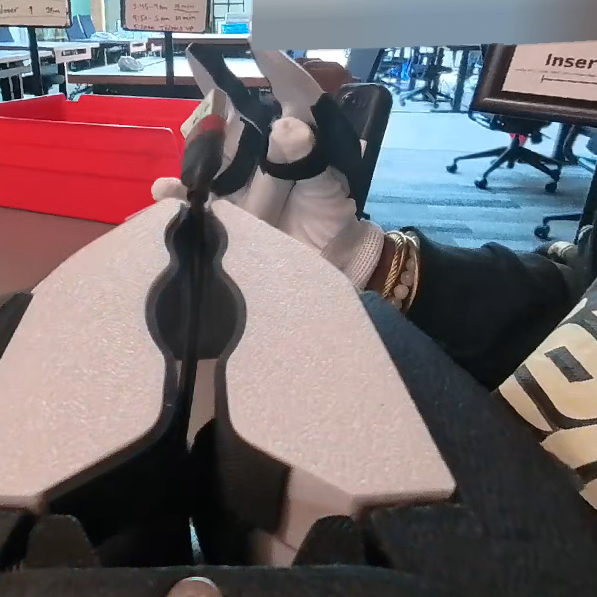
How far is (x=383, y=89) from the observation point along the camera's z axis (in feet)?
1.343

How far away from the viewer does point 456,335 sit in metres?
0.403

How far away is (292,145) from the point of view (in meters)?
0.315

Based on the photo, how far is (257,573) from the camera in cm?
5.6

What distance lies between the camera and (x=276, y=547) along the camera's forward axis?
0.686ft

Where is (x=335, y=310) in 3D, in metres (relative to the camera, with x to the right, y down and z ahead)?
(0.005, 0.001, 0.094)

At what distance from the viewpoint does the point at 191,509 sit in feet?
0.740

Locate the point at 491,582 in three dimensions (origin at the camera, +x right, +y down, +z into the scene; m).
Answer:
(0.018, 0.028, 0.063)

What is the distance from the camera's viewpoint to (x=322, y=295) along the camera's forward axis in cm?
9.7

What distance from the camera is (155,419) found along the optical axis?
7.2 cm

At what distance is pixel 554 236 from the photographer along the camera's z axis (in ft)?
9.169

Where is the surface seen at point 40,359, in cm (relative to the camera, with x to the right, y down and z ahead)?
(-4.0, 0.9, 7.7)
